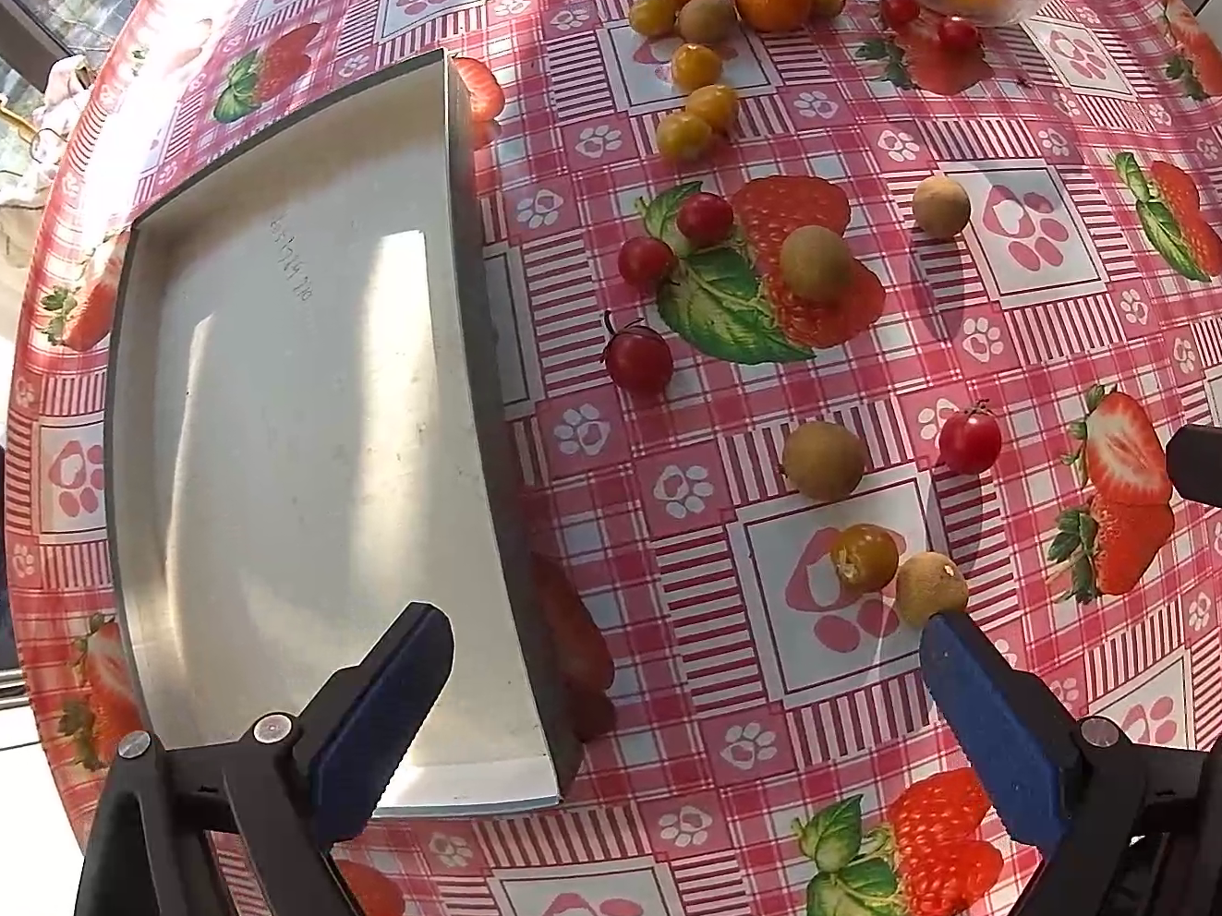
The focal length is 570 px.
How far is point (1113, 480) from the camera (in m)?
0.19
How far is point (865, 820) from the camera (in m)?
0.17
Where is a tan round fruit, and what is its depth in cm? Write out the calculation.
Pixel: (823, 462)
Endpoints: (784, 444), (861, 477)
Span in pixels = sqrt((861 - 784)^2 + (477 - 444)^2) = 84 px
Physical span: about 2.8 cm
Distance = focal length * physical span / span in pixels = 570 * 2.8 / 84 = 19.0 cm
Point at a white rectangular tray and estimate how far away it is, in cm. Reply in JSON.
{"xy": [309, 462], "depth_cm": 19.4}
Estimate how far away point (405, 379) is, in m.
0.20
